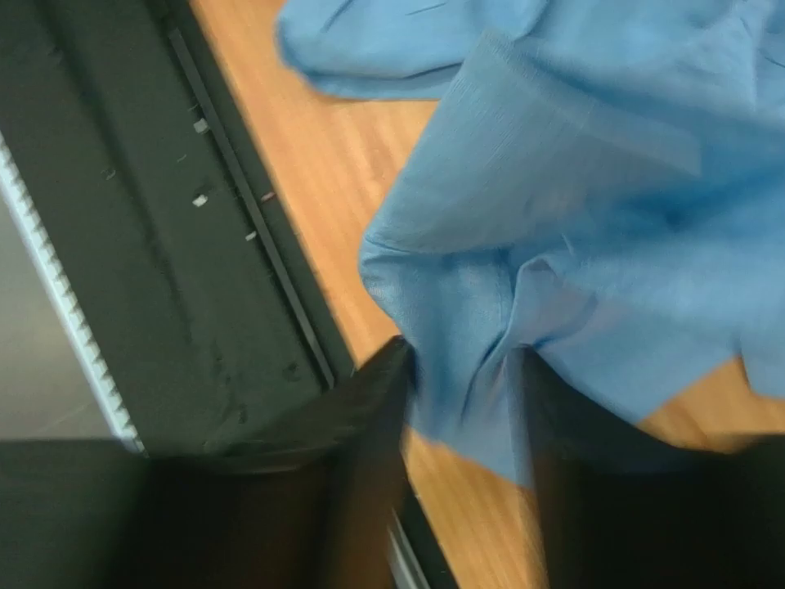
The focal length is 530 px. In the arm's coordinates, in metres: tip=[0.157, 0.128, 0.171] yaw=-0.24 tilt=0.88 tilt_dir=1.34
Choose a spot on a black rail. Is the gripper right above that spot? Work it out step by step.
Black rail: pixel (194, 245)
Where the gripper would land: (469, 322)
Offset right in the picture ~ -0.166 m
Offset up in the picture ~ 0.047 m
Picture right, in the arm's axes = (cos(yaw), sin(yaw)) = (cos(-0.24), sin(-0.24)) = (0.971, -0.238)
Picture up, in the arm's axes = (-sin(yaw), cos(yaw)) = (0.238, 0.971)
Move = offset right * picture right + offset up * picture up = -0.166 * (0.971, -0.238) + 0.047 * (0.238, 0.971) = (-0.150, 0.085) m
Goal = tip + move = (0.157, 0.128) + (-0.150, 0.085) = (0.007, 0.213) m
Length of the move = sqrt((-0.150)**2 + 0.085**2) = 0.172 m
Lined up (within 0.02 m)? 0.172 >= 0.02, so no
